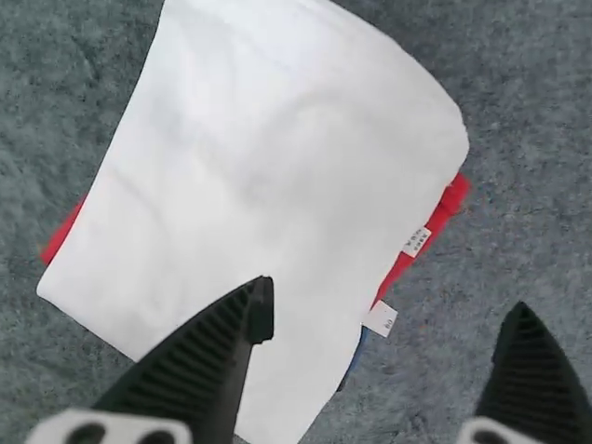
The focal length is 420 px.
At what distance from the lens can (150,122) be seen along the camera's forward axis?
0.198 meters

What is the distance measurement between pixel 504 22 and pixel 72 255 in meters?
0.300

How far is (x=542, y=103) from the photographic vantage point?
11.74 inches

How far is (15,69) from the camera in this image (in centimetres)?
22.4

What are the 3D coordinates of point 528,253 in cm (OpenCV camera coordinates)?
(17.5, 2.4, 31.3)

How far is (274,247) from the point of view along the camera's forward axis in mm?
196

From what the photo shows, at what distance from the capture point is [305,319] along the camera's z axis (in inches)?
7.67

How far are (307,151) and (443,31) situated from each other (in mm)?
155

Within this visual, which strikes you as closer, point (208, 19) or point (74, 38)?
point (208, 19)

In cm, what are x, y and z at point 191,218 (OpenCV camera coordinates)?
(-4.9, -0.2, 19.9)

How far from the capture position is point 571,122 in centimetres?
30.6

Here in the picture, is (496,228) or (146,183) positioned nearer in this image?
(146,183)

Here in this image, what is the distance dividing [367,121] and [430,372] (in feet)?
0.684

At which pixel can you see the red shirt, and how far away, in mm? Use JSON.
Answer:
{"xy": [438, 220], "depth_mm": 195}

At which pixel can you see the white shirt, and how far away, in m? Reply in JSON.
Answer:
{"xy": [249, 165], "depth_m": 0.194}

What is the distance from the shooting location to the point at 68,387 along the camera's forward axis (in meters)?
0.252

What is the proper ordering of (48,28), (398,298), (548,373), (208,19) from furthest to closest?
(398,298) > (48,28) > (208,19) > (548,373)

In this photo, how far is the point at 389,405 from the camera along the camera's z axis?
30.3 centimetres

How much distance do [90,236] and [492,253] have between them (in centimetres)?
26.4
